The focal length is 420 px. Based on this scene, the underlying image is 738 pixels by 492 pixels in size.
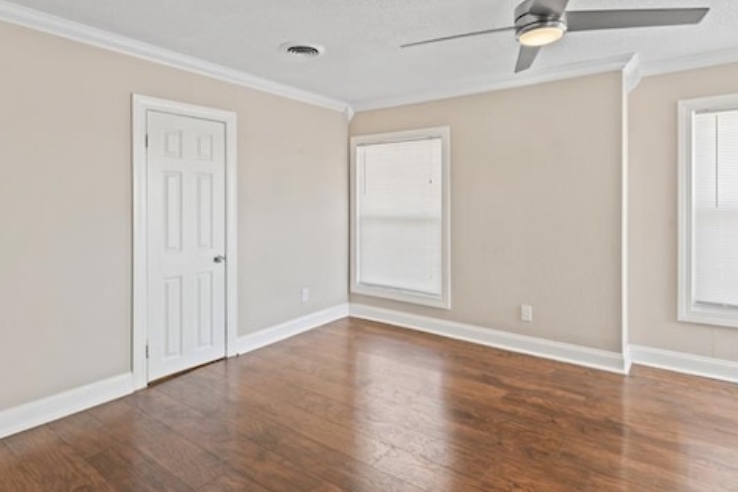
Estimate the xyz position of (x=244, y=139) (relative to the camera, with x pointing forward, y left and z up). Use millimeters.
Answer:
(3842, 1132, 994)

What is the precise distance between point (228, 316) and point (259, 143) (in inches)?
63.5

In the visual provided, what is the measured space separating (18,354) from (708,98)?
509cm

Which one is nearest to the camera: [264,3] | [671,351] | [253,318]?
[264,3]

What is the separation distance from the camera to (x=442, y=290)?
433 centimetres

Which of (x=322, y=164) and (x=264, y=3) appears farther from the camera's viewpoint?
(x=322, y=164)

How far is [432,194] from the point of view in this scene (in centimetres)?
435

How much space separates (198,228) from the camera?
358 centimetres

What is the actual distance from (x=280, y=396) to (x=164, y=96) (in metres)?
2.43

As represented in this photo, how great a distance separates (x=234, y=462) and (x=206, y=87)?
9.30ft

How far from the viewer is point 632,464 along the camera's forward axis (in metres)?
2.20

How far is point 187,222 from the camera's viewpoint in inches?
138

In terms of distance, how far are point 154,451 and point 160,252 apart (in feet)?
4.80

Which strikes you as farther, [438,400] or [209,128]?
[209,128]

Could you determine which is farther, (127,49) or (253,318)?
(253,318)

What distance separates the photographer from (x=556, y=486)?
6.79 feet

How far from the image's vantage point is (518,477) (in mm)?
2149

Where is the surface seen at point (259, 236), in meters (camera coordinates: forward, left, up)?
(4.09, 1.03, 0.11)

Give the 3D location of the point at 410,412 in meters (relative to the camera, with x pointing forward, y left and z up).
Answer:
(2.83, -0.28, -1.08)

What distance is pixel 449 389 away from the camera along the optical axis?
3151 mm

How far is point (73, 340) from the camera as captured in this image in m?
2.94

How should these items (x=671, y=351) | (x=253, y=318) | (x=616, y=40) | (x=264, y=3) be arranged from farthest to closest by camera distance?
(x=253, y=318) → (x=671, y=351) → (x=616, y=40) → (x=264, y=3)

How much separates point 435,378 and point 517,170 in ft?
6.46
